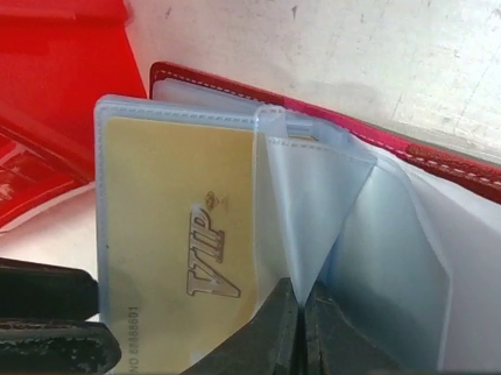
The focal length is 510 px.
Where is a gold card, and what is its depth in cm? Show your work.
Position in the image: (175, 165)
Edges: (109, 246), (252, 243)
Apparent size = sqrt((252 - 109)^2 + (246 - 243)^2) = 143 px
Physical size ≈ 3.9 cm
Depth = focal length * physical size / apparent size = 510 * 3.9 / 143 = 13.9 cm
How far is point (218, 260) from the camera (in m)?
0.142
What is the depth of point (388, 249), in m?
0.124
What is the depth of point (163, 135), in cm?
12.7
